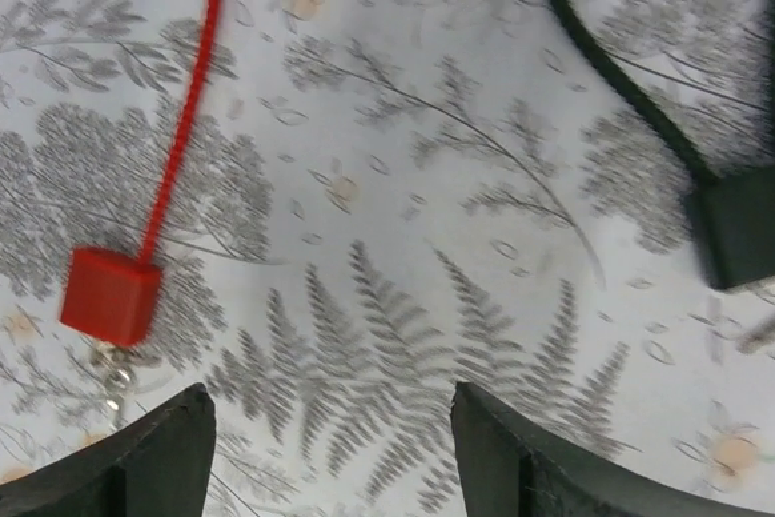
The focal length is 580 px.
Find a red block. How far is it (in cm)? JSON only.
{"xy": [112, 287], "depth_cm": 21.6}
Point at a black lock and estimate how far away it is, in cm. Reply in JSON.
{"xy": [771, 227], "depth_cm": 15.4}
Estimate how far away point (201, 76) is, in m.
0.205
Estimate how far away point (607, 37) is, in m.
0.172
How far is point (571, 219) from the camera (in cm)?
18.5
